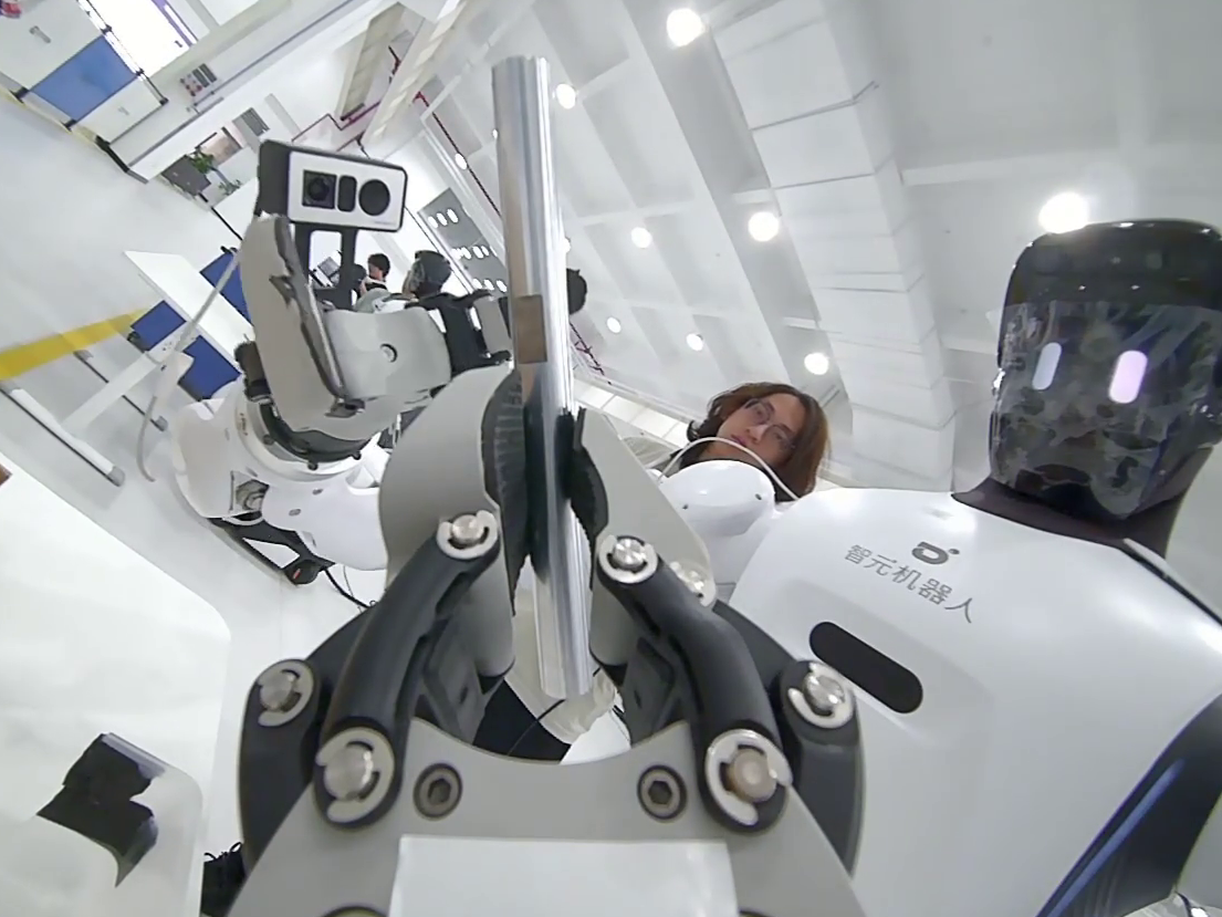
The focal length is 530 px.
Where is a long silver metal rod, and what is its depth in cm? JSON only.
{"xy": [518, 81], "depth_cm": 11.0}
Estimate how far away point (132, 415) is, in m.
2.23
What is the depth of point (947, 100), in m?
3.06
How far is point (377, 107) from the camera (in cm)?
659.4
